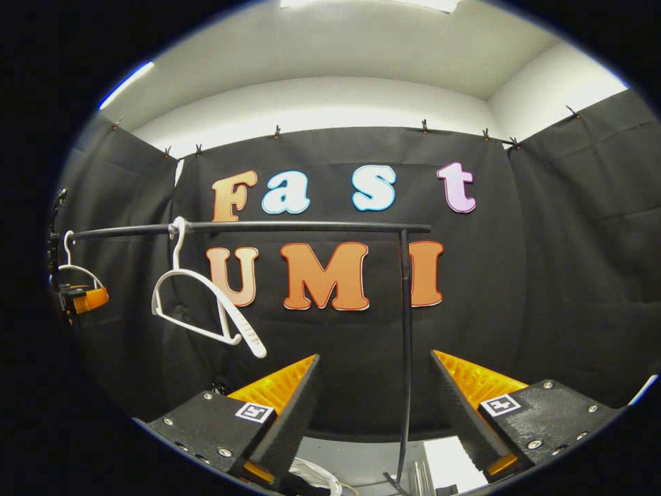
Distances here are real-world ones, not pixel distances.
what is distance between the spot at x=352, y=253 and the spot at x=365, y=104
Around 1.333 meters.
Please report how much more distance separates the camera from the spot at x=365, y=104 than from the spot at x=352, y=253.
Around 0.348 meters.
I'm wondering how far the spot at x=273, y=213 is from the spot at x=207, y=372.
Around 1.116 meters.
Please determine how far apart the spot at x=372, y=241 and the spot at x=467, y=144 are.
Around 0.971 meters.
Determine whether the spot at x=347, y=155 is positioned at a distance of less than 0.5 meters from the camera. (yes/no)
No.
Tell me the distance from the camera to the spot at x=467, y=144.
Around 1.040 meters.
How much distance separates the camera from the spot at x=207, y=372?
Around 0.943 meters.
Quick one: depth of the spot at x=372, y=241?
Around 0.986 meters.
